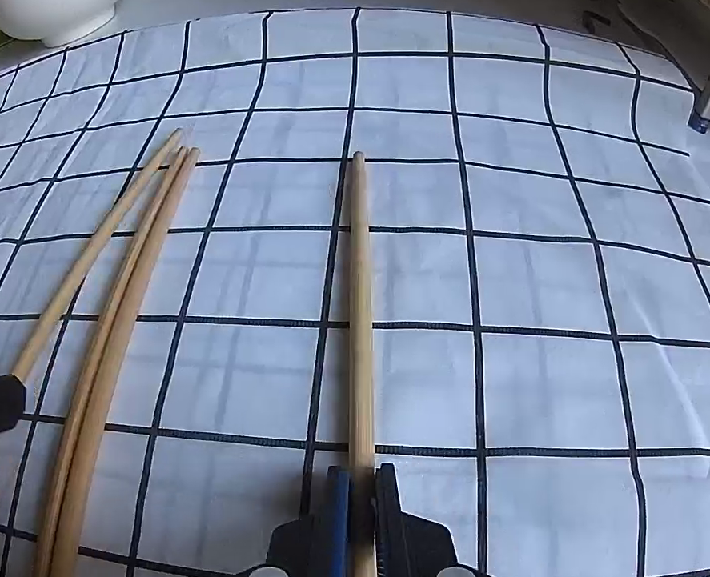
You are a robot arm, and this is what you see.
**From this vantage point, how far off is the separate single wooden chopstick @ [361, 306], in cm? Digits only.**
15.3

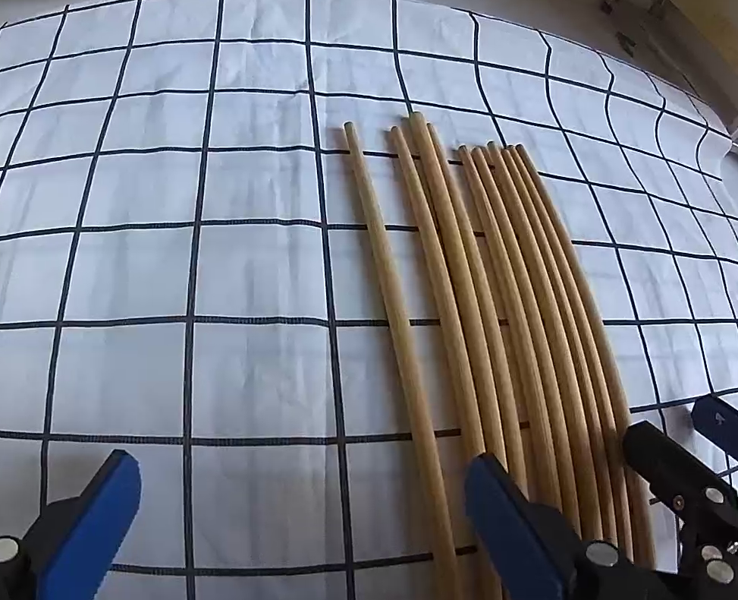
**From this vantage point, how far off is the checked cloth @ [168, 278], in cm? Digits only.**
14.8

